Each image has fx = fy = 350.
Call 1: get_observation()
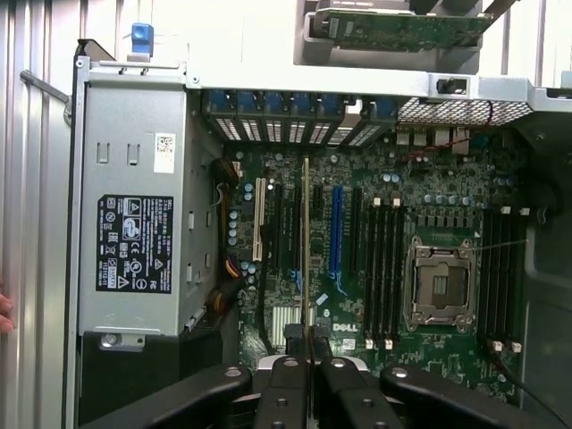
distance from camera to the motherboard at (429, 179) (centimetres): 37.7
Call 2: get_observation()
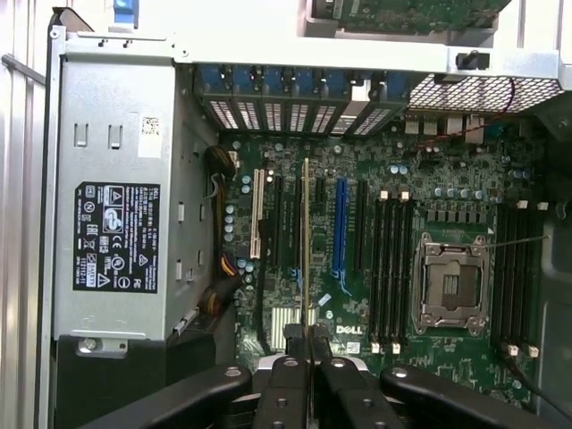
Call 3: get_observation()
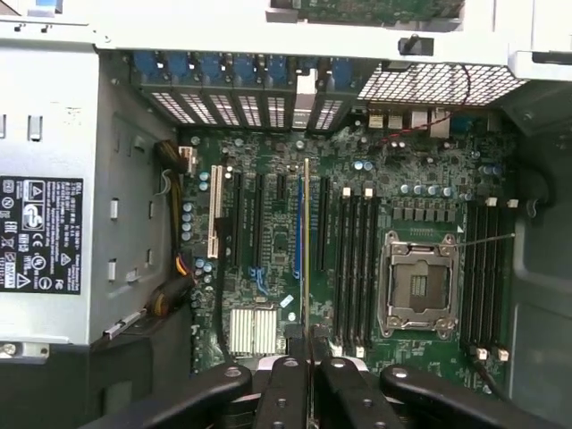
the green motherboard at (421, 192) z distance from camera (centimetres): 33.8
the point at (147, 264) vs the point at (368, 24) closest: point at (147, 264)
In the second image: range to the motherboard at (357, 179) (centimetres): 35.2
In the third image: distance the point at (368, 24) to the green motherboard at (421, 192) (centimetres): 16.9
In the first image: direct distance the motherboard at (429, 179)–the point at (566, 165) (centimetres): 12.1
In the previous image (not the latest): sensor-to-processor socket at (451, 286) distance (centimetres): 35.1
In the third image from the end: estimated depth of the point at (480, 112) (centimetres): 30.0
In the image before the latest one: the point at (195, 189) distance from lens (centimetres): 26.9
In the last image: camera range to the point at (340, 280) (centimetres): 33.5
